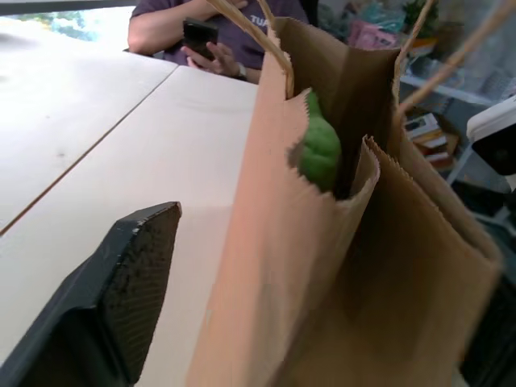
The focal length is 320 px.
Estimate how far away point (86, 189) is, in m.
0.260
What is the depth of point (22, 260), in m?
0.195
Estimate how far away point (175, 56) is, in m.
0.878
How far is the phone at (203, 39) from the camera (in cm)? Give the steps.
True size ~ 7.7 cm
Opposite edges: (184, 36), (216, 41)
Size in pixels = sqrt((216 - 184)**2 + (41 - 36)**2) = 32 px
Distance from the camera = focal length * true size / size in pixels = 320 * 7.7 / 32 = 77.0 cm
